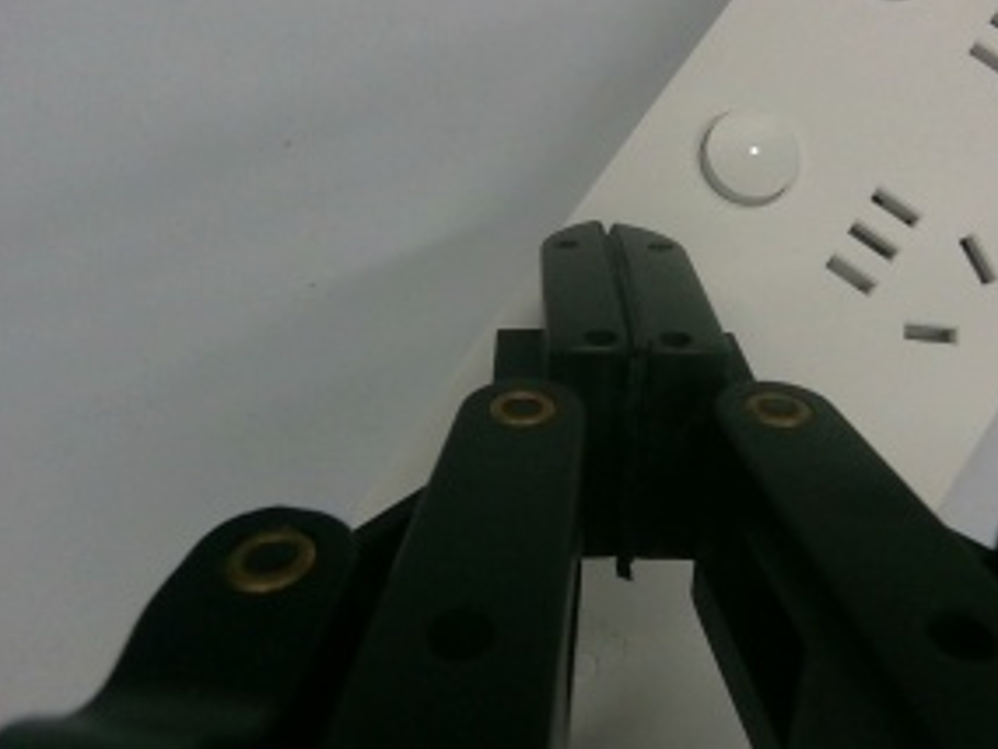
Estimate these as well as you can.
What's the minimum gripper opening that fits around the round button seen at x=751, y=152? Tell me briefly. roughly 15 millimeters
